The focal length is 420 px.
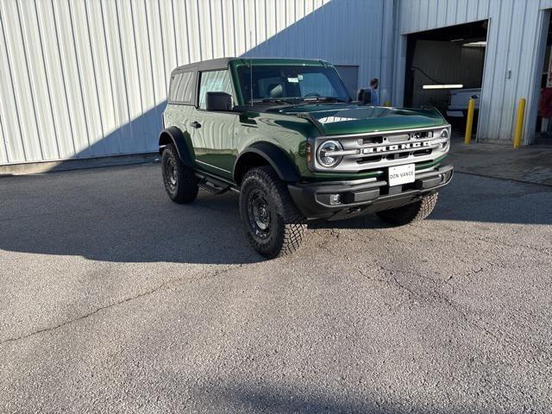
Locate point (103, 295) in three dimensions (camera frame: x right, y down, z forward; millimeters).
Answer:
(-1431, 735, 3467)

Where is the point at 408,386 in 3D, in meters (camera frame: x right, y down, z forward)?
(0.72, 0.98, 2.27)

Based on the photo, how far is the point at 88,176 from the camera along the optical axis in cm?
915

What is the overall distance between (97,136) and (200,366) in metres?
8.83

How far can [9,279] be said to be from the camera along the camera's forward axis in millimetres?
3840

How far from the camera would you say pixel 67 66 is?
9344mm

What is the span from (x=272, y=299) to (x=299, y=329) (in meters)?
0.48

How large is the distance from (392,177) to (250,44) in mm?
8821

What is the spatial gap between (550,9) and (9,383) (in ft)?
38.3

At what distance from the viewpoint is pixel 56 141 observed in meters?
9.60

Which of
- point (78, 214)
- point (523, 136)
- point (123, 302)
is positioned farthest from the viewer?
point (523, 136)

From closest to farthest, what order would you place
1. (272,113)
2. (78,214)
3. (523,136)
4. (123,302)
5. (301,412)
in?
(301,412), (123,302), (272,113), (78,214), (523,136)

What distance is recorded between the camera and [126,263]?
4125mm

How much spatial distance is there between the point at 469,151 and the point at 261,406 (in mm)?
9557

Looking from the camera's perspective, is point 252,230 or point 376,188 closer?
point 376,188

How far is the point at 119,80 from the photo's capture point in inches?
391

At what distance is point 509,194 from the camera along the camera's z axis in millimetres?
6152

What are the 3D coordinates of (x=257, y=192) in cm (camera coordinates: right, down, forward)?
(-18, -14, 410)

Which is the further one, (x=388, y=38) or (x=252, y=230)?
(x=388, y=38)

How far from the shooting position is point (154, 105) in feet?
34.5

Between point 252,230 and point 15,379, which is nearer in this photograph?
point 15,379

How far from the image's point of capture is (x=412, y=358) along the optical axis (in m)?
2.51

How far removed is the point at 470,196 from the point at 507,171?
2.11 meters
